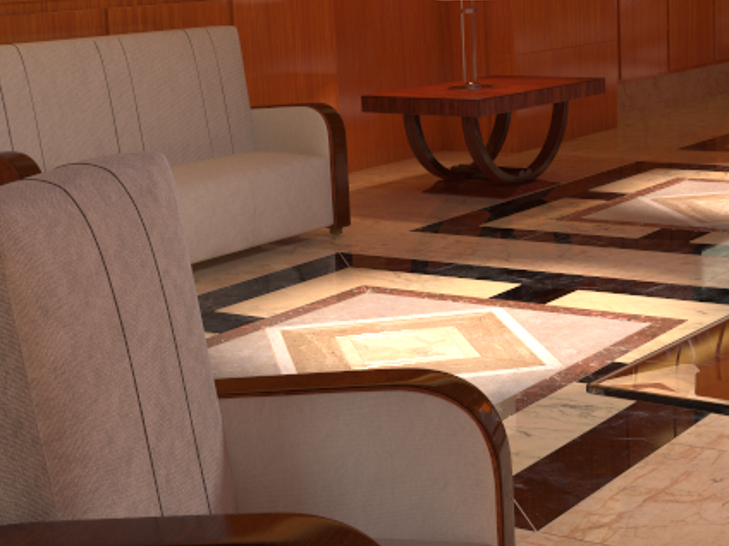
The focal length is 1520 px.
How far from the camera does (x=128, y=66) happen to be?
248 inches

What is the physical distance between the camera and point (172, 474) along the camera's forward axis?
214cm

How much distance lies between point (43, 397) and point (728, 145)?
304 inches

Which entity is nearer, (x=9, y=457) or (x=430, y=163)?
(x=9, y=457)

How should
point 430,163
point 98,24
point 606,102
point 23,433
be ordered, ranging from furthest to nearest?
point 606,102
point 430,163
point 98,24
point 23,433

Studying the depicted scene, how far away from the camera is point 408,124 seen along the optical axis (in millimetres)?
7620

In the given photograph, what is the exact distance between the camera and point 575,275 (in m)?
5.75

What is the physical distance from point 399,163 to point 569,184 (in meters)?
1.39

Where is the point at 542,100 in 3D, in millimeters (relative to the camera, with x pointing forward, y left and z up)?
(7547, -889, 864)

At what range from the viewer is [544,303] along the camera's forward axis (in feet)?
17.5

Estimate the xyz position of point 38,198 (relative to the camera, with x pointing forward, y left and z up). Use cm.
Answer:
(197, 41, 10)

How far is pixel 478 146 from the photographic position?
7410mm

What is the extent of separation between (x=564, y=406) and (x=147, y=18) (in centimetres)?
340

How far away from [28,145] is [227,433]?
371 centimetres

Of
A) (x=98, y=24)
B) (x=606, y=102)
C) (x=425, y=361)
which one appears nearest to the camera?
(x=425, y=361)

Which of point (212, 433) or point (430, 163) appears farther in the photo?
point (430, 163)

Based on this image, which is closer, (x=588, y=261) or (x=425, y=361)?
(x=425, y=361)

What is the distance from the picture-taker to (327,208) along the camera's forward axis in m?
6.69

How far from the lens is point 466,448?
230 cm

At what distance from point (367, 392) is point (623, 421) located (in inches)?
70.9

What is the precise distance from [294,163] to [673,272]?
1731 millimetres

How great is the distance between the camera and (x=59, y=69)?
6.02m

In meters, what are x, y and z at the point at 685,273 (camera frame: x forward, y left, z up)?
(5.68, -1.21, 0.00)
